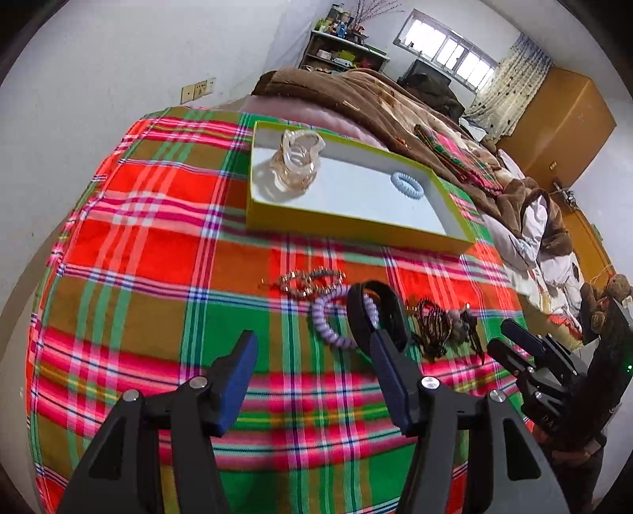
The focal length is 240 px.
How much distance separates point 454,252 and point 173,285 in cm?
30.8

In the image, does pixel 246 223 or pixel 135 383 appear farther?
pixel 246 223

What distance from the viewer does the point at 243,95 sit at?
125.1cm

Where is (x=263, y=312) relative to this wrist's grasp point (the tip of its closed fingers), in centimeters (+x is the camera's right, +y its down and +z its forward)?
(-3.3, -0.7, 3.3)

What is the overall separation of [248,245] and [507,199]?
0.97m

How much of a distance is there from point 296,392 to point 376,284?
104mm

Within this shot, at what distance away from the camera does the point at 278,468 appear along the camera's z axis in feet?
0.35

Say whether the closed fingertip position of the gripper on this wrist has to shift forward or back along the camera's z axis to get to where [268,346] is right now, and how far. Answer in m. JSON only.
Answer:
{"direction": "forward", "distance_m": 0.021}

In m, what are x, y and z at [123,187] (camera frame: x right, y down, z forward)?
(-0.178, -0.080, 0.167)

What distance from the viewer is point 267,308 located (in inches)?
6.52

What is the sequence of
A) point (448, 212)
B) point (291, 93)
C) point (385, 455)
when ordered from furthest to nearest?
1. point (291, 93)
2. point (448, 212)
3. point (385, 455)

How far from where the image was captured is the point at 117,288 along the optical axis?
129 mm

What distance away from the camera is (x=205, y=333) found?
5.58 inches

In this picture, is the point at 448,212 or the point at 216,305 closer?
the point at 216,305

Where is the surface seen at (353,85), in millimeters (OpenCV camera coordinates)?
(119, -548, 552)

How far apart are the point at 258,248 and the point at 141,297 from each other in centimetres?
9.7

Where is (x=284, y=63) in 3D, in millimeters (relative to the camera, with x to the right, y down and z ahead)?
(-228, -1668, 1403)

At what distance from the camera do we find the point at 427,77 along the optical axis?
149.2 cm

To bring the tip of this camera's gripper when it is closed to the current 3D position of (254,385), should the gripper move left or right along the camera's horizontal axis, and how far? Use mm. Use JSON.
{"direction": "left", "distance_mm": 36}

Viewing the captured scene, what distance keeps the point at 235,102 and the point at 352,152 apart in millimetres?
1403

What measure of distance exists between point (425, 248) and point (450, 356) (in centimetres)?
12.3

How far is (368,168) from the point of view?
1.048 feet

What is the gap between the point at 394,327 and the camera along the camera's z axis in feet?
0.60

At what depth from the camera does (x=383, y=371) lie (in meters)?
0.10

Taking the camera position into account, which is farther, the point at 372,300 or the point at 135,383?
the point at 372,300

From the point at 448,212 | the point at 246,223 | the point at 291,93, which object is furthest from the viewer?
the point at 291,93

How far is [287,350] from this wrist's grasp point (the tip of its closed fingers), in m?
0.03
